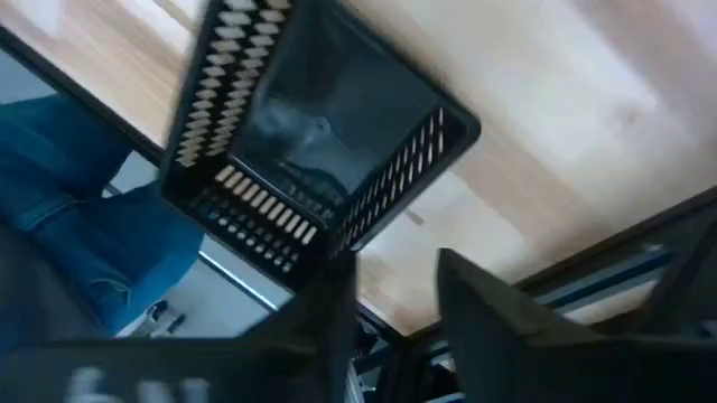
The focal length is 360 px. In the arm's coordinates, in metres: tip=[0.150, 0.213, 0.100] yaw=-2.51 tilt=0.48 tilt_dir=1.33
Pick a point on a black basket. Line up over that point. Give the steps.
Black basket: at (319, 132)
Going straight down, the gripper lands at: (446, 154)
Gap right in the image ≈ -0.079 m
Gap up in the image ≈ -0.017 m (measured parallel to the ground, though from here the point appears above the landing spot)
Image right, in the arm's axes = (cos(yaw), sin(yaw)) = (cos(-2.51), sin(-2.51)) = (-0.807, -0.590)
Image up, in the arm's axes = (-sin(yaw), cos(yaw)) = (0.590, -0.807)
Move = gap right * image right + gap up * image up = -0.079 * (-0.807, -0.590) + (-0.017) * (0.590, -0.807) = (0.054, 0.060) m
Target = tip + move = (0.150, 0.213) + (0.054, 0.060) = (0.204, 0.273) m
Distance to move = sqrt(0.054^2 + 0.060^2) = 0.081 m
Lined up before moving (within 0.02 m)? 0.081 >= 0.02, so no
